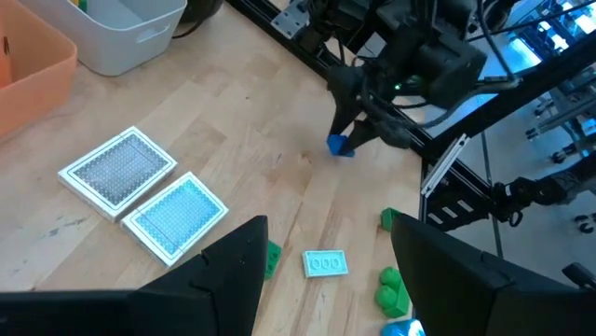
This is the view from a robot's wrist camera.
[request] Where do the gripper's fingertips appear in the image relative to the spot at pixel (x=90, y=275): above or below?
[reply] Above
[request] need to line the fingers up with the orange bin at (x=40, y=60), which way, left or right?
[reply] Left
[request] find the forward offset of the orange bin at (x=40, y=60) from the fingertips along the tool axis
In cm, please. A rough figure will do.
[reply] 23 cm
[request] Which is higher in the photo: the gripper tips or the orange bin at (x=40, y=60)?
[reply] The orange bin at (x=40, y=60)
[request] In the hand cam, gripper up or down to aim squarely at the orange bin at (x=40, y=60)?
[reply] Up
